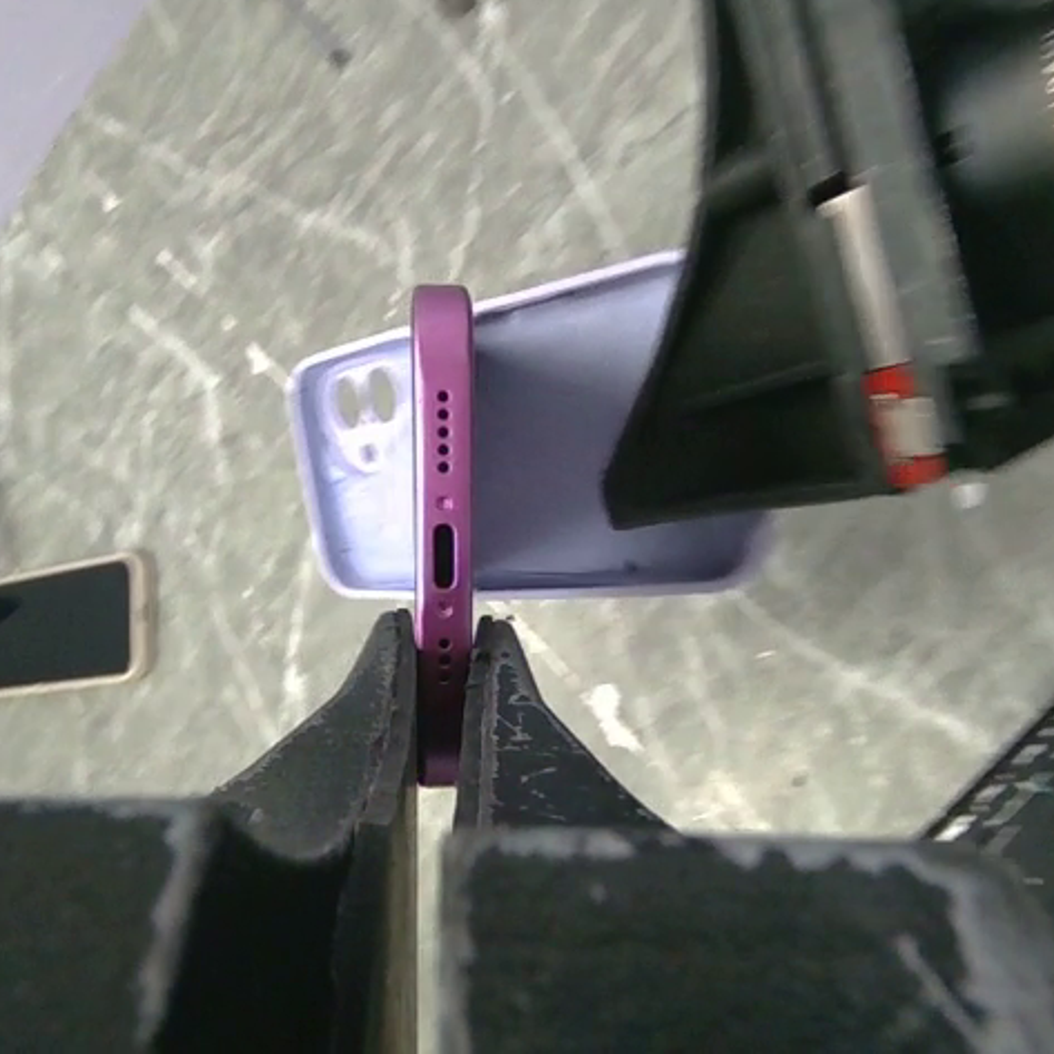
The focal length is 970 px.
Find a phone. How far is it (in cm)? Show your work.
Location: (61, 618)
Edges: (54, 567), (70, 686)
Span in pixels = √((70 − 54)² + (686 − 567)²) = 120 px
Actual span ≈ 7.6 cm
Depth = focal length × actual span ÷ span in pixels = 970 × 7.6 ÷ 120 = 61.4 cm
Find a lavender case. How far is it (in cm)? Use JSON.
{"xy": [571, 330], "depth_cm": 22.5}
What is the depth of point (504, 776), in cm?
8.5
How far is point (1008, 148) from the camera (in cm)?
14.0
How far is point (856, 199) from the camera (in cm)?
15.3
